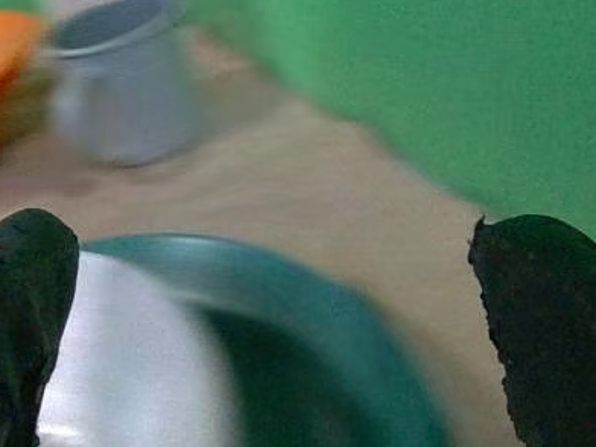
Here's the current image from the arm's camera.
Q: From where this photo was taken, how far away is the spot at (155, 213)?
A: approx. 310 millimeters
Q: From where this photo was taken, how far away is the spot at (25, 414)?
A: approx. 72 millimeters
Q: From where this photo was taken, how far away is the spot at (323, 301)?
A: approx. 215 millimeters
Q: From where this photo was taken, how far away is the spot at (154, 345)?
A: approx. 165 millimeters
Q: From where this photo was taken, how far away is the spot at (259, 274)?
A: approx. 232 millimeters
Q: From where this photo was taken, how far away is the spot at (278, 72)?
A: approx. 392 millimeters
